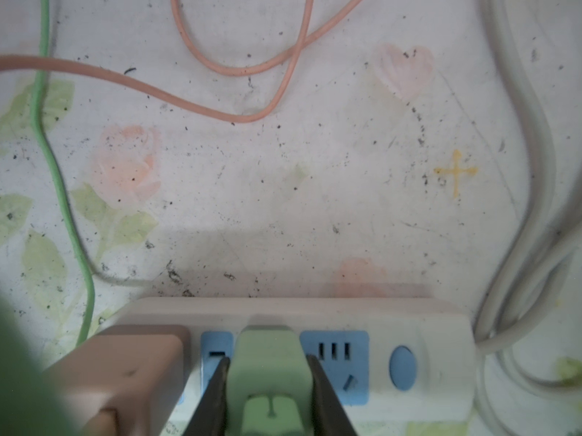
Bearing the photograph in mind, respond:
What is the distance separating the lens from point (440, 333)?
12.2cm

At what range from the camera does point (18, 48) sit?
138mm

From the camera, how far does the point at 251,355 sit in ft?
0.26

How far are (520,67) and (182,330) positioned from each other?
0.23 meters

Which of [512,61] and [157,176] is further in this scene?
[512,61]

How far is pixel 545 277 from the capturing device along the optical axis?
0.514 feet

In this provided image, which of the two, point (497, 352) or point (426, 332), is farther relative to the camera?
point (497, 352)

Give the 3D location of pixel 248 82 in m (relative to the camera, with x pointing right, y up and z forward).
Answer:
(-0.026, 0.076, 0.150)

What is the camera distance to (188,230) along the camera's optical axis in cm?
14.2

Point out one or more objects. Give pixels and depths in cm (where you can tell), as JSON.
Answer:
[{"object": "green plug", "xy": [268, 381], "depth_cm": 7.2}, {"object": "white power strip", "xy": [304, 313]}, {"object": "pink adapter", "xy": [138, 362], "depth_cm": 7.8}, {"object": "green cable", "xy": [55, 177]}]

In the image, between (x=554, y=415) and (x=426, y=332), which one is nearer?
(x=426, y=332)

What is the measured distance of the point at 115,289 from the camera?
0.14m

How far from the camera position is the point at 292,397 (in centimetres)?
7.1

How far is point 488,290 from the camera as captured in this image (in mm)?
158

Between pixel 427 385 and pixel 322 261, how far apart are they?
7.4 cm

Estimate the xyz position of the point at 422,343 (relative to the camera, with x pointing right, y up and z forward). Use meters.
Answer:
(0.062, -0.056, 0.120)

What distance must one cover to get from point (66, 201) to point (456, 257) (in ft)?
0.78

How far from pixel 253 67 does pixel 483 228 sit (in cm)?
16.5
